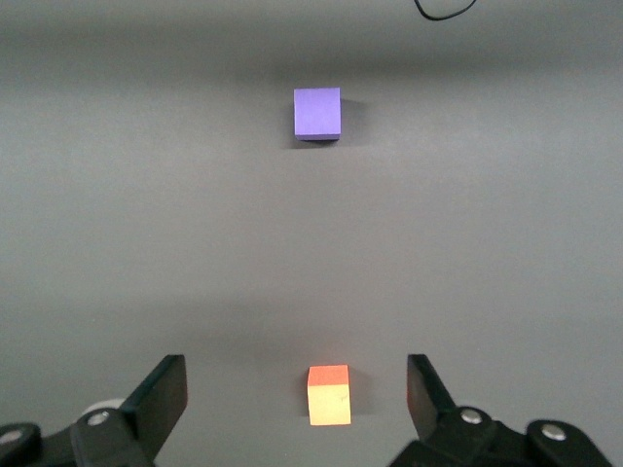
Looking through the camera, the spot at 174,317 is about 0.61 m away.
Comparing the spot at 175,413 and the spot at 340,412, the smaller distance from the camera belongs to the spot at 175,413.
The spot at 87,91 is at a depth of 0.57 m.
